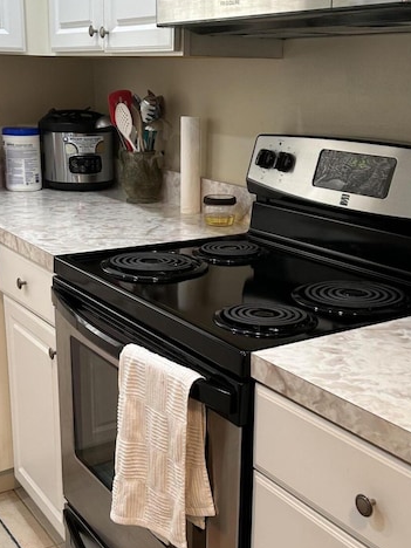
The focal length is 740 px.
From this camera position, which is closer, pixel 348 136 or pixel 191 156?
pixel 348 136

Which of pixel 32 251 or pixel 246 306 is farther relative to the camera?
pixel 32 251

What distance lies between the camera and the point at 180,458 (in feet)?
3.90

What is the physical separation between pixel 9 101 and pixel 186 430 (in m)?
1.93

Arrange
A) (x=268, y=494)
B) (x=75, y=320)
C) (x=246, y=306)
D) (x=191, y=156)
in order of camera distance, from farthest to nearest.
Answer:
1. (x=191, y=156)
2. (x=75, y=320)
3. (x=246, y=306)
4. (x=268, y=494)

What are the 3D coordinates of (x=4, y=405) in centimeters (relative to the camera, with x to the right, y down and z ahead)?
(-62, 41, 227)

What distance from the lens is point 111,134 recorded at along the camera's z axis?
2655mm

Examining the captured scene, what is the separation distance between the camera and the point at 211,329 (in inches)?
47.6

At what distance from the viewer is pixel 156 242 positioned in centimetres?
184

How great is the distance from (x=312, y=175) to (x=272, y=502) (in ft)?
2.85

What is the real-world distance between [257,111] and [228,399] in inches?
44.7

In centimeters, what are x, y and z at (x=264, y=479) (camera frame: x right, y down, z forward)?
(9, 32, 112)

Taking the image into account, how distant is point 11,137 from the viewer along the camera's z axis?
101 inches

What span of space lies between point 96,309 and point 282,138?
671 millimetres

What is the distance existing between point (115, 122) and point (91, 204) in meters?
0.27

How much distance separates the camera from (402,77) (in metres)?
1.61

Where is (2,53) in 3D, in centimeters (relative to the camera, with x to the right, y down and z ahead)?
(-65, -71, 241)

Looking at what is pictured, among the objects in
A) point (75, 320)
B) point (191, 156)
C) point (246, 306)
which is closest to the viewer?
point (246, 306)

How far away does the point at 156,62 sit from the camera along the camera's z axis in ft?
8.14

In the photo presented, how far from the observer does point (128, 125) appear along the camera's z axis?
2338 mm

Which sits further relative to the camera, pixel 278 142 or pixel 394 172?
pixel 278 142

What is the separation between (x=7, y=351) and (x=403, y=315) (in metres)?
1.32

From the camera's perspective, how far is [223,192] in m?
2.17
